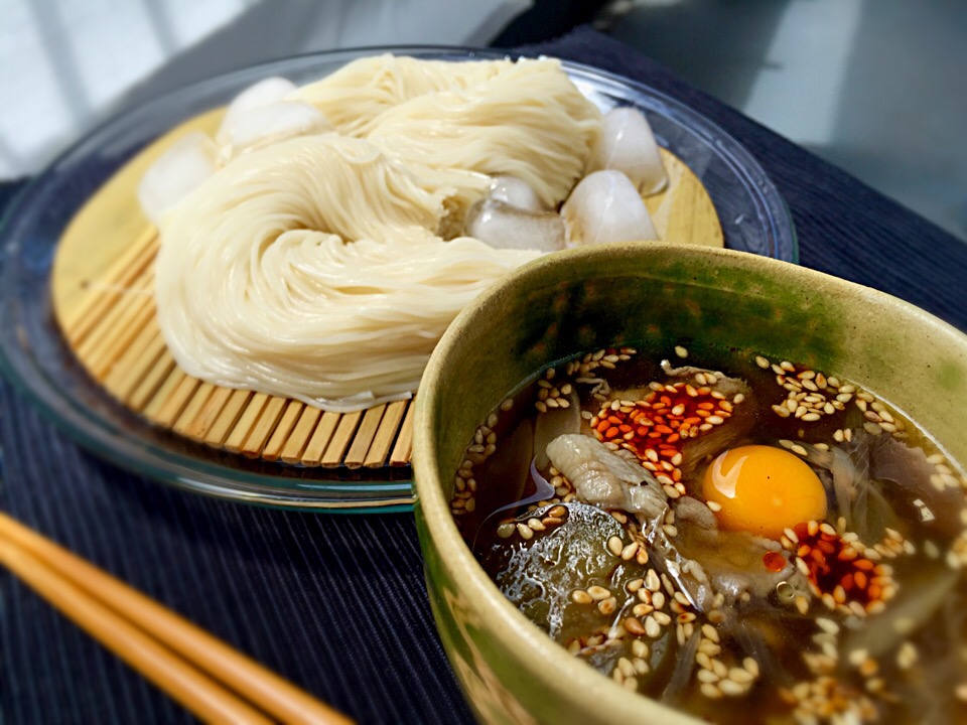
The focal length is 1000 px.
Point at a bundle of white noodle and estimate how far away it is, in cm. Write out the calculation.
Location: (361, 229)
Endpoints: (179, 361), (566, 78)
Size in pixels = √((566 − 179)² + (361 − 78)²) = 479 px
Actual size ≈ 15.4 cm
Depth = focal length × actual size ÷ size in pixels = 1000 × 15.4 ÷ 479 = 32.2 cm
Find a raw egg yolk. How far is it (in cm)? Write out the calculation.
Location: (764, 490)
Endpoints: (702, 479), (825, 500)
Size in pixels = √((825 − 702)² + (500 − 479)²) = 125 px
Actual size ≈ 2.4 cm
Depth = focal length × actual size ÷ size in pixels = 1000 × 2.4 ÷ 125 = 19.2 cm
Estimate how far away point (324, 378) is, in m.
0.292
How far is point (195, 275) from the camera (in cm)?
31.2
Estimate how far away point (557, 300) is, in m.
0.197
